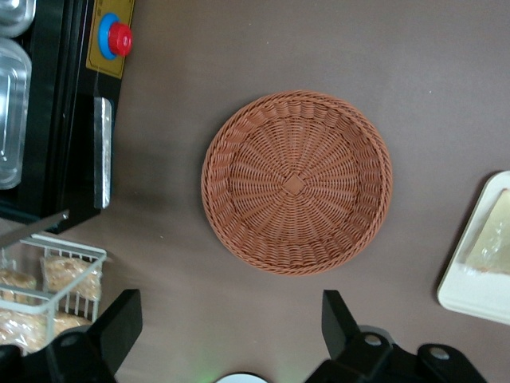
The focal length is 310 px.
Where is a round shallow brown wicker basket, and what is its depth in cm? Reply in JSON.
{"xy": [296, 173], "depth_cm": 51.4}
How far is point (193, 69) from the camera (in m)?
0.493
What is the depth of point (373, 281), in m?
0.569
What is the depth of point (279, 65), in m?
0.485
